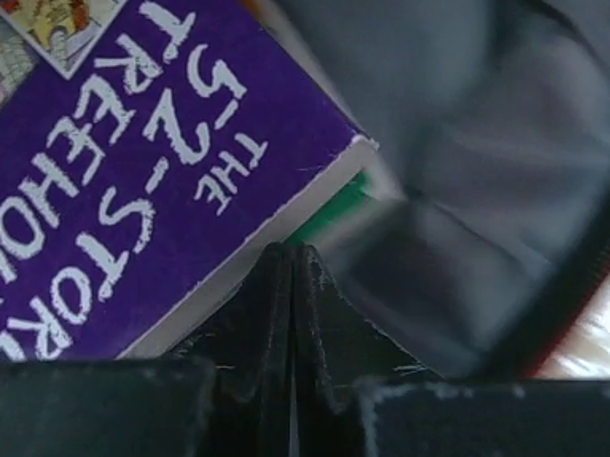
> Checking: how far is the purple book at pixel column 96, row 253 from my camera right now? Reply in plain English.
Depth: 0.15 metres.
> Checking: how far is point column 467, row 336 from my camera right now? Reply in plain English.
Its depth is about 0.16 metres.
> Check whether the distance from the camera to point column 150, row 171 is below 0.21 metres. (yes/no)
Yes
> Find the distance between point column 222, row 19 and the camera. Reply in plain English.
0.14 metres, roughly.
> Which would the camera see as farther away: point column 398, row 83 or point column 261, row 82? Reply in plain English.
Point column 398, row 83 is the farther one.
